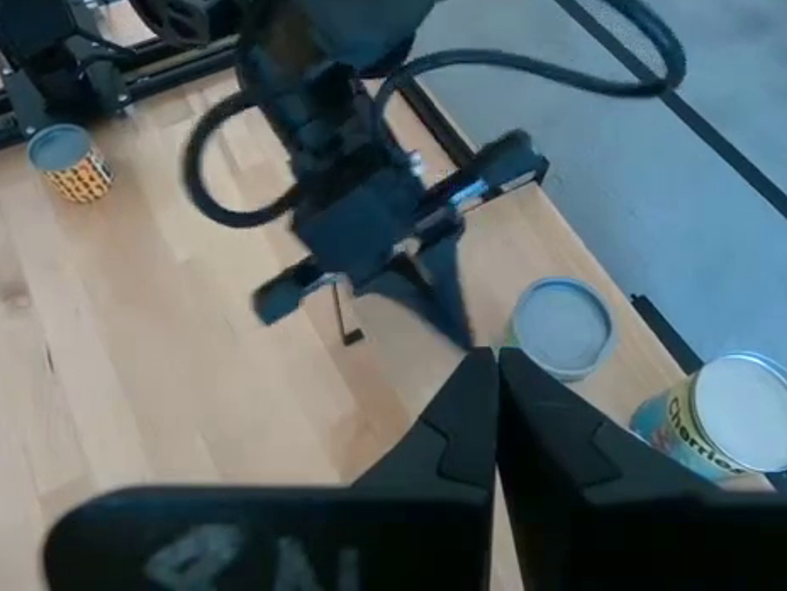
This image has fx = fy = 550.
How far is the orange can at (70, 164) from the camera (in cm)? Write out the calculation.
Physical span ~ 6.1 cm
Endpoints: (51, 183), (92, 143)
Span in the image = sqrt((92 - 51)**2 + (183 - 143)**2) = 57 px
Depth = focal length * physical span / span in the image = 550 * 6.1 / 57 = 58.9 cm
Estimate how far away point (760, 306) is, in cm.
155.8
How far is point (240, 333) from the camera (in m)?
0.560
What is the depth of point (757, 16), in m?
2.130
